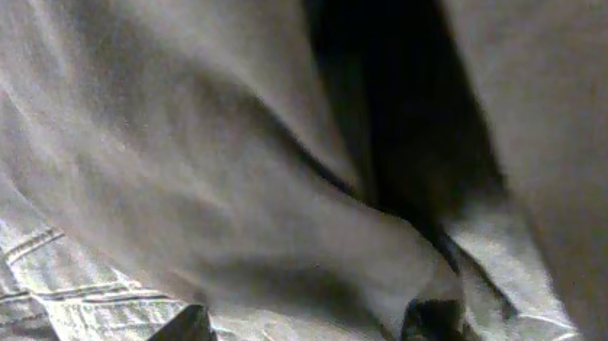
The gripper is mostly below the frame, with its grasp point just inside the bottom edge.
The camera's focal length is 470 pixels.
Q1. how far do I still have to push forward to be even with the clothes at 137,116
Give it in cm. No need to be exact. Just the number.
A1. 2

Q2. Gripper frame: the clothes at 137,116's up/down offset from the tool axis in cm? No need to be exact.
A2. up by 4

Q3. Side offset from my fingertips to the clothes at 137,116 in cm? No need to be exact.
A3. left by 4

